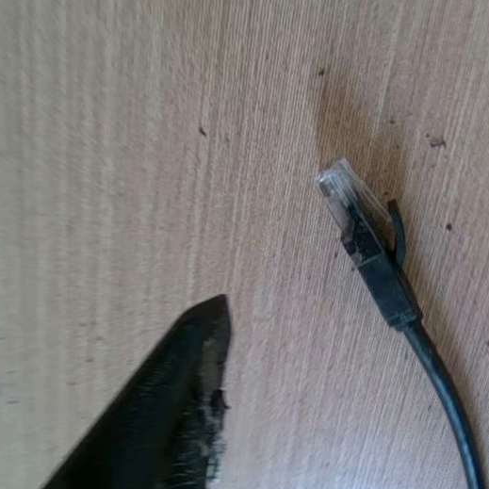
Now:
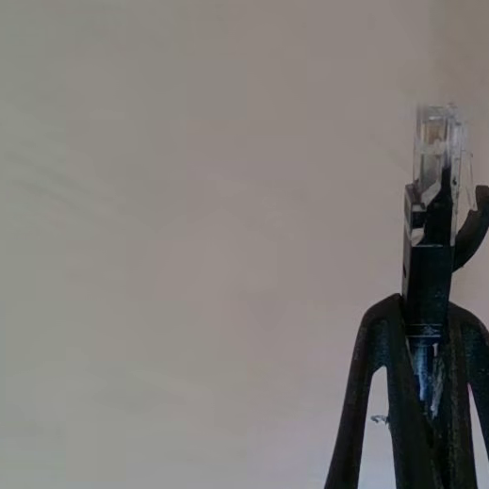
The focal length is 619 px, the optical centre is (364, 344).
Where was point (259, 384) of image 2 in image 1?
[87, 393]
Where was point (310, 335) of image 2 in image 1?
[134, 331]
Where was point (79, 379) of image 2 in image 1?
out of view
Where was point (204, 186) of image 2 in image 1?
out of view
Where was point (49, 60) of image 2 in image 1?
out of view
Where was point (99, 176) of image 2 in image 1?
out of view
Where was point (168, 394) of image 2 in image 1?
out of view
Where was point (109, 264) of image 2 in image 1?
out of view
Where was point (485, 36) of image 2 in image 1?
out of view
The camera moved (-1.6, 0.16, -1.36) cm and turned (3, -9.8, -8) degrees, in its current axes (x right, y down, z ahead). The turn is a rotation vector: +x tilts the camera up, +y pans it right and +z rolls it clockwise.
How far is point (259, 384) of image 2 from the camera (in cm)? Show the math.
Same point in image 1: (87, 393)
Lens distortion: small
With the camera's turn undone = (87, 393) rotated by (-3, 9.8, 8) degrees = (199, 392)
Disparity in x = 199 - 259 = -60 px
Pixels from centre = 199 - 364 = -165 px
Depth = (focal length * move right - pixels from centre * move ahead) / disparity = (619 * (-1.6) - (-165) * (-1.36)) / (-60) = (-990.4 - 224.4) / (-60) = -1214.8 / (-60) = 20.2 cm
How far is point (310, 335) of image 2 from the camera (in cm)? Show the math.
Same point in image 1: (134, 331)
Lens distortion: small
With the camera's turn undone = (134, 331) rotated by (-3, 9.8, 8) degrees = (250, 340)
Disparity in x = 250 - 310 = -60 px
Pixels from centre = 250 - 364 = -114 px
Depth = (focal length * move right - pixels from centre * move ahead) / disparity = (619 * (-1.6) - (-114) * (-1.36)) / (-60) = (-990.4 - 155.04) / (-60) = -1145.44 / (-60) = 19.1 cm
